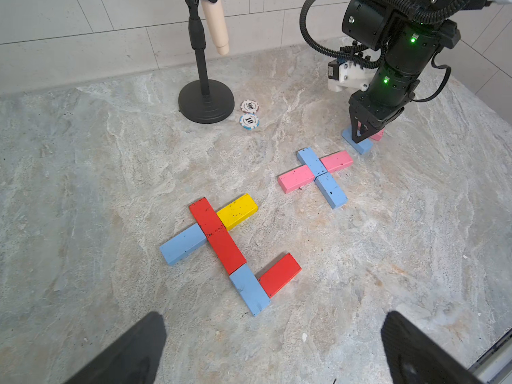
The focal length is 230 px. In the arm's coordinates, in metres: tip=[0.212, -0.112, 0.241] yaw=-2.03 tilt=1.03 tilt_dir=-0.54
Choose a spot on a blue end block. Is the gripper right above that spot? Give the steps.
Blue end block: at (246, 283)
Spot straight below the gripper: (252, 334)
Offset right in the image: about -0.013 m
Offset up in the image: about 0.055 m
Image right, in the arm's axes = (cos(yaw), sin(yaw)) = (cos(-2.03), sin(-2.03)) = (-0.443, -0.896)
Image up, in the arm's axes = (-sin(yaw), cos(yaw)) = (0.896, -0.443)
Move = offset right * image right + offset up * image up = -0.013 * (-0.443, -0.896) + 0.055 * (0.896, -0.443) = (0.055, -0.013) m
Goal = tip + move = (0.212, -0.112) + (0.055, -0.013) = (0.267, -0.125) m
Distance to move = sqrt(0.055^2 + (-0.013)^2) = 0.057 m
Lined up (within 0.02 m)? 0.057 >= 0.02, so no
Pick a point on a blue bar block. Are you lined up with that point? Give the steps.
Blue bar block: at (307, 156)
Spot straight below the gripper: (252, 334)
Offset right in the image: about 0.091 m
Offset up in the image: about 0.267 m
Image right, in the arm's axes = (cos(yaw), sin(yaw)) = (cos(-2.03), sin(-2.03)) = (-0.443, -0.896)
Image up, in the arm's axes = (-sin(yaw), cos(yaw)) = (0.896, -0.443)
Move = offset right * image right + offset up * image up = 0.091 * (-0.443, -0.896) + 0.267 * (0.896, -0.443) = (0.199, -0.200) m
Goal = tip + move = (0.212, -0.112) + (0.199, -0.200) = (0.411, -0.312) m
Distance to move = sqrt(0.199^2 + (-0.200)^2) = 0.282 m
Lined up (within 0.02 m)? 0.282 >= 0.02, so no
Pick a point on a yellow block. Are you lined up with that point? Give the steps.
Yellow block: at (241, 208)
Spot straight below the gripper: (252, 334)
Offset right in the image: about -0.027 m
Offset up in the image: about 0.162 m
Image right, in the arm's axes = (cos(yaw), sin(yaw)) = (cos(-2.03), sin(-2.03)) = (-0.443, -0.896)
Image up, in the arm's axes = (-sin(yaw), cos(yaw)) = (0.896, -0.443)
Move = offset right * image right + offset up * image up = -0.027 * (-0.443, -0.896) + 0.162 * (0.896, -0.443) = (0.157, -0.048) m
Goal = tip + move = (0.212, -0.112) + (0.157, -0.048) = (0.369, -0.160) m
Distance to move = sqrt(0.157^2 + (-0.048)^2) = 0.164 m
Lined up (within 0.02 m)? 0.164 >= 0.02, so no
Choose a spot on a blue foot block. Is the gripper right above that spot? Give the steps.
Blue foot block: at (332, 192)
Spot straight below the gripper: (252, 334)
Offset right in the image: about 0.131 m
Offset up in the image: about 0.199 m
Image right, in the arm's axes = (cos(yaw), sin(yaw)) = (cos(-2.03), sin(-2.03)) = (-0.443, -0.896)
Image up, in the arm's axes = (-sin(yaw), cos(yaw)) = (0.896, -0.443)
Move = offset right * image right + offset up * image up = 0.131 * (-0.443, -0.896) + 0.199 * (0.896, -0.443) = (0.120, -0.206) m
Goal = tip + move = (0.212, -0.112) + (0.120, -0.206) = (0.332, -0.318) m
Distance to move = sqrt(0.120^2 + (-0.206)^2) = 0.238 m
Lined up (within 0.02 m)? 0.238 >= 0.02, so no
